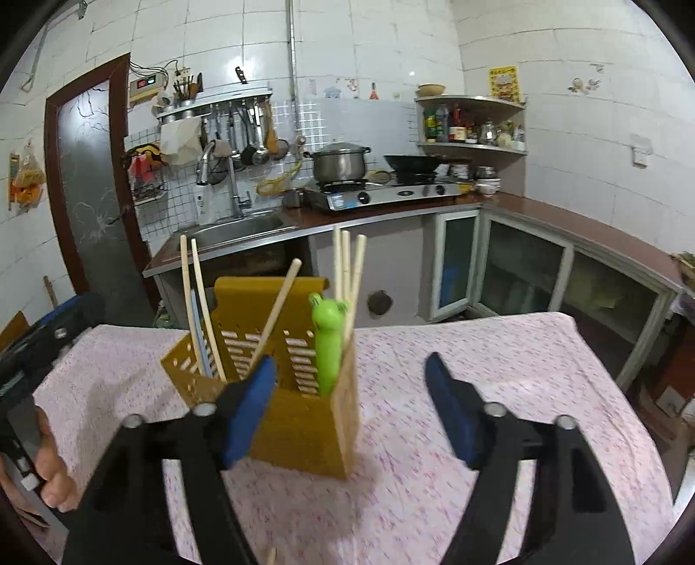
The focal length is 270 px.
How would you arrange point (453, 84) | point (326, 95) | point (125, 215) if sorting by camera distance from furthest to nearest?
1. point (453, 84)
2. point (326, 95)
3. point (125, 215)

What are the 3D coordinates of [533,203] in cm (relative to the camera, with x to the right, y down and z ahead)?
(111.1, -49.0, 127.5)

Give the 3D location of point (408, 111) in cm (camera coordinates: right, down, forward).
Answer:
(39.2, -114.1, 145.7)

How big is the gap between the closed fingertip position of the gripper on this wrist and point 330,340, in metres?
0.02

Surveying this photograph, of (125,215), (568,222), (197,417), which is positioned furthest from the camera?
(125,215)

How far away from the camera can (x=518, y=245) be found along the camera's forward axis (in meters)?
1.10

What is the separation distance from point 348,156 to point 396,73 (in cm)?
91.0

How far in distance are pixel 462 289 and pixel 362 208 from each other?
77.2 centimetres

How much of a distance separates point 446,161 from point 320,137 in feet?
2.26

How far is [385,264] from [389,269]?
0.04 meters

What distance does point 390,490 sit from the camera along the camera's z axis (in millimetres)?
186

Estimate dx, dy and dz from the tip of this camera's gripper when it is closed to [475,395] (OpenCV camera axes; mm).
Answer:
(42, 1, -51)

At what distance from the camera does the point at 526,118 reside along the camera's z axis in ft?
3.90

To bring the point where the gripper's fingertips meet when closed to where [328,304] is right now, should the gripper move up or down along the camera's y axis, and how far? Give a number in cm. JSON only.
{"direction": "up", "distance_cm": 2.6}

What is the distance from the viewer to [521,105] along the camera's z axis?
1.15m

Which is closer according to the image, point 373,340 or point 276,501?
point 276,501

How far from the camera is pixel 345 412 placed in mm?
185

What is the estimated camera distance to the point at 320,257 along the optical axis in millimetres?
1005

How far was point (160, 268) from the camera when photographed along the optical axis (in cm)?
73.6

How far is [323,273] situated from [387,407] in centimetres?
79.9

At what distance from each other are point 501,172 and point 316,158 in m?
1.34

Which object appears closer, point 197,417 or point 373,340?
point 197,417

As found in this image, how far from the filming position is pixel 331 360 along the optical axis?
0.514 ft

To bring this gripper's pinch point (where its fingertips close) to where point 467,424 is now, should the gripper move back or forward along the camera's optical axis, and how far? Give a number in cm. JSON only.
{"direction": "back", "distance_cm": 6.3}

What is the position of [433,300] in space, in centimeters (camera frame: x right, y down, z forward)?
(44.2, 7.7, 134.6)

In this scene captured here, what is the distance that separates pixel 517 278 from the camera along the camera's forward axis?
1.16 m

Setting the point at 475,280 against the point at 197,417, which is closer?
the point at 197,417
